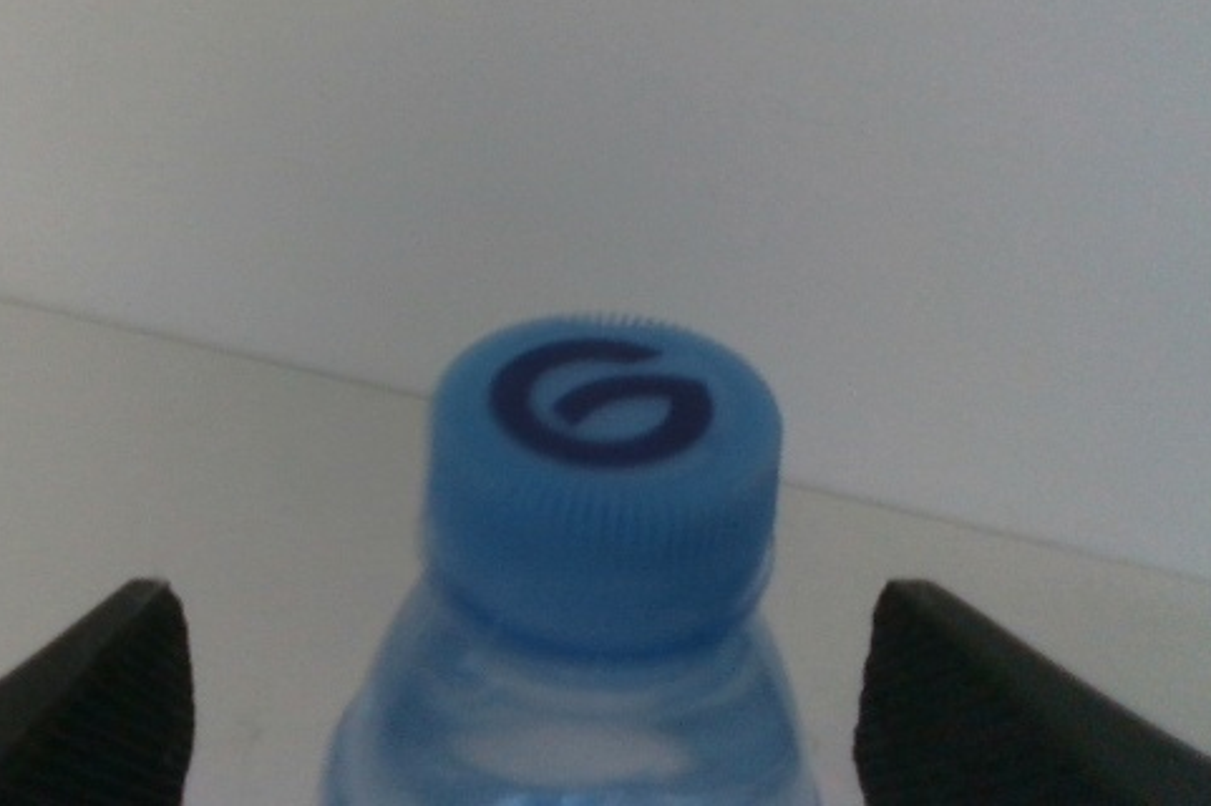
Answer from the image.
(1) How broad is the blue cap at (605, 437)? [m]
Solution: around 0.099 meters
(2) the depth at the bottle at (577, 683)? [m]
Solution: around 0.274 meters
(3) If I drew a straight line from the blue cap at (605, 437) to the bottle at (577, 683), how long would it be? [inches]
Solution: around 3.3 inches
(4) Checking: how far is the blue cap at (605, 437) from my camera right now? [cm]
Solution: around 33.8 centimeters
